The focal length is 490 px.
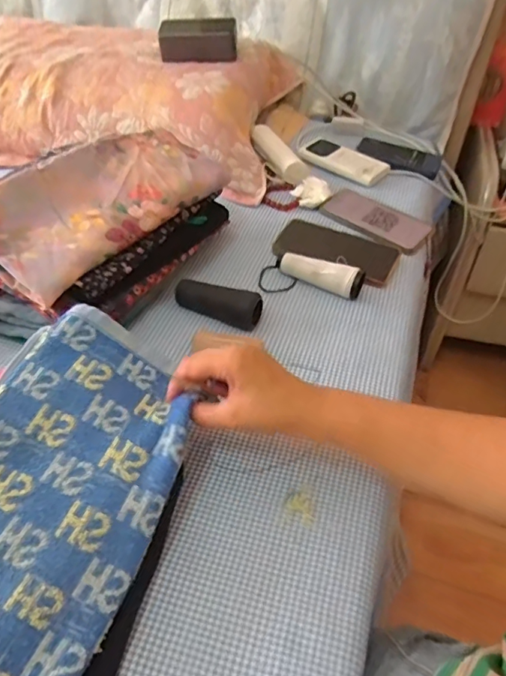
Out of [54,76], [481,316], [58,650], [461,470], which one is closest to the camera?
[58,650]

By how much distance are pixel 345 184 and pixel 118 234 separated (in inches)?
16.83

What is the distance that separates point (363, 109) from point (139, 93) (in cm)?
44.3

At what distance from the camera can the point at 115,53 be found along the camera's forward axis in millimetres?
877

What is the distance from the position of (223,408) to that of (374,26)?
87.1 centimetres

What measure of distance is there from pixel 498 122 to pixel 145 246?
1004mm

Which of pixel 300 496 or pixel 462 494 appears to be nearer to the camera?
pixel 462 494

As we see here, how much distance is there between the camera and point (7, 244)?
1.646 feet

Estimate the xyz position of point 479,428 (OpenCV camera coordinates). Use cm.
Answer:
(17.2, 7.0, 37.4)

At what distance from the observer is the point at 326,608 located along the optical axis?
373 mm

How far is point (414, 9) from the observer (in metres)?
0.930

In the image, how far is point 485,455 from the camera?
36.7 cm

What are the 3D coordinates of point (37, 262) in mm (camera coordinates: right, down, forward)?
(-219, -75, 491)

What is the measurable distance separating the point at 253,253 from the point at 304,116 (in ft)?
1.452

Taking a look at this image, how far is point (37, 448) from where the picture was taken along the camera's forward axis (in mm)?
370

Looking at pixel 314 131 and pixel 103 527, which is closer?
pixel 103 527

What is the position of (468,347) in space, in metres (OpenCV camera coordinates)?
(0.530, 0.027, 1.226)

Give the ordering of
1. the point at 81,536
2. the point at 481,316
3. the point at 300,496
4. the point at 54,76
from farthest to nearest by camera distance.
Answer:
the point at 481,316, the point at 54,76, the point at 300,496, the point at 81,536

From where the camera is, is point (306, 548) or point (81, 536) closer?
point (81, 536)

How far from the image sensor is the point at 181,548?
389 millimetres

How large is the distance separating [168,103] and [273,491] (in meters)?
0.622

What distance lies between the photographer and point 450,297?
106.2 cm

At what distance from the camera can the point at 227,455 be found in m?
0.457
